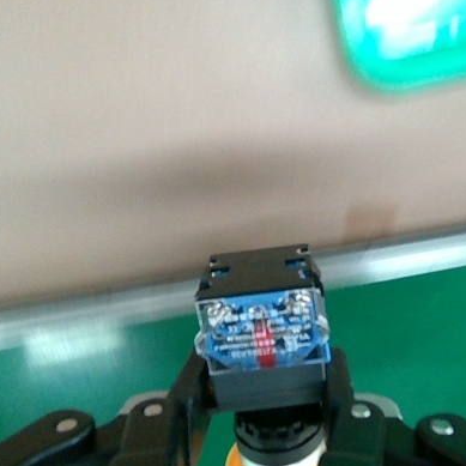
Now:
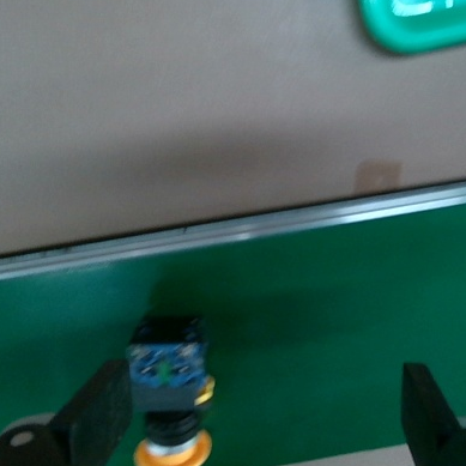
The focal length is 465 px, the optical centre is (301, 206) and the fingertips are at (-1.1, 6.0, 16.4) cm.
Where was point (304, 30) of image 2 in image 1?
[284, 72]
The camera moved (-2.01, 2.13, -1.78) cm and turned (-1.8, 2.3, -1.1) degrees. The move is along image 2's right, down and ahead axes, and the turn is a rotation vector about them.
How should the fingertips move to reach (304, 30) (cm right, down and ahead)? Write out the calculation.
Match in image 1: (284, 72)
Lens distortion: small
With the camera's turn undone = (284, 72) rotated by (1.8, -2.3, 1.1) degrees = (268, 55)
Parallax in x = 268 - 304 = -36 px
Pixels from centre = 268 - 301 = -33 px
Depth = (focal length × move right - pixels from centre × move ahead) / parallax = (465 × (-2.01) - (-33) × (-1.78)) / (-36) = (-934.65 - 58.74) / (-36) = -993.39 / (-36) = 27.6 cm
Right of the camera = (x - centre x) × depth / focal length = (304 - 301) × 27.6 / 465 = 0.2 cm
Down from the camera = (y - centre y) × depth / focal length = (30 - 206) × 27.6 / 465 = -10.4 cm
From the fingertips = (right, down, depth) - fingertips = (0.2, -10.4, 27.6) - (-1.1, 6.0, 16.4) = (1.3, -16.4, 11.2) cm
Between the fingers? no
